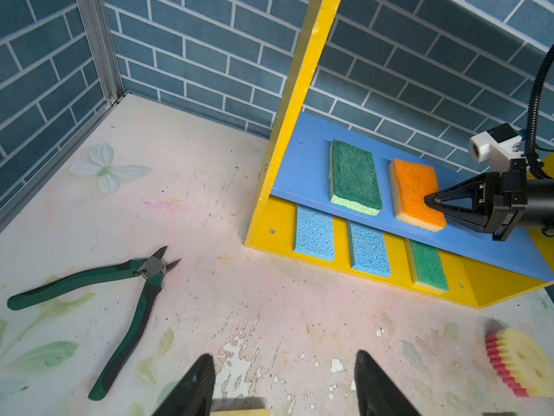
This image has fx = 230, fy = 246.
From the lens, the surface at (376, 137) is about 611 mm away.
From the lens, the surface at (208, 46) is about 513 mm away.
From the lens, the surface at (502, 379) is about 389 mm away.
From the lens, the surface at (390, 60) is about 490 mm away.
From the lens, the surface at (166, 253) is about 361 mm away.
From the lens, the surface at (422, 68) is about 494 mm away.
